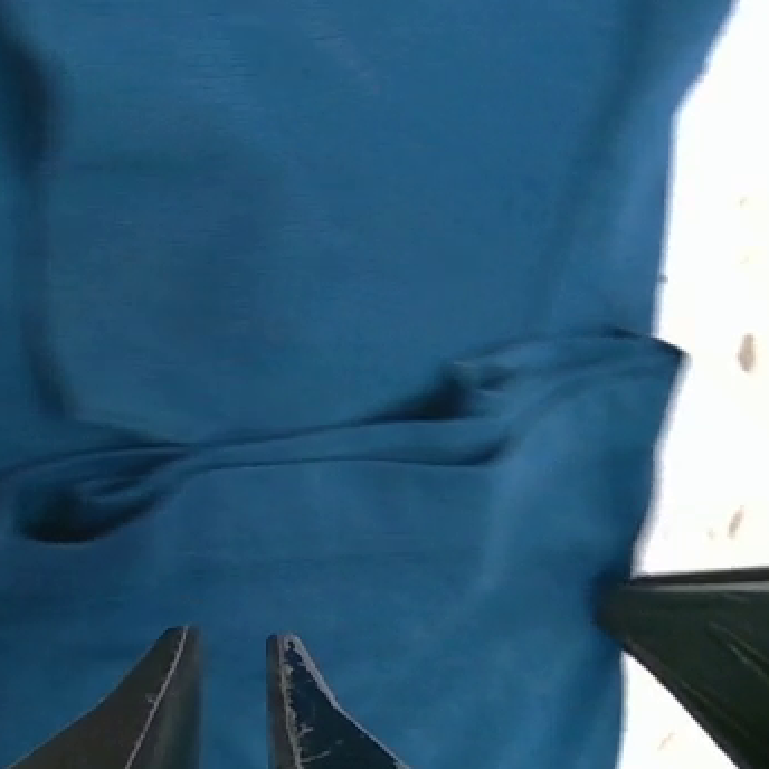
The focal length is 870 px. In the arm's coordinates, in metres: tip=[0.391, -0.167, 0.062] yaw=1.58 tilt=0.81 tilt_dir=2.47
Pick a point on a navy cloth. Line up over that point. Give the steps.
Navy cloth: at (282, 244)
Where the gripper would land: (118, 574)
Gap right in the image ≈ 0.043 m
Gap up in the image ≈ 0.069 m
Image right, in the arm's axes = (cos(yaw), sin(yaw)) = (cos(1.58), sin(1.58)) = (-0.009, 1.000)
Image up, in the arm's axes = (-sin(yaw), cos(yaw)) = (-1.000, -0.009)
Move = gap right * image right + gap up * image up = 0.043 * (-0.009, 1.000) + 0.069 * (-1.000, -0.009) = (-0.069, 0.042) m
New position = tip + move = (0.391, -0.167) + (-0.069, 0.042) = (0.322, -0.125) m
Distance to move = sqrt((-0.069)^2 + 0.042^2) = 0.081 m
Lined up before moving (within 0.02 m)? 0.081 >= 0.02, so no
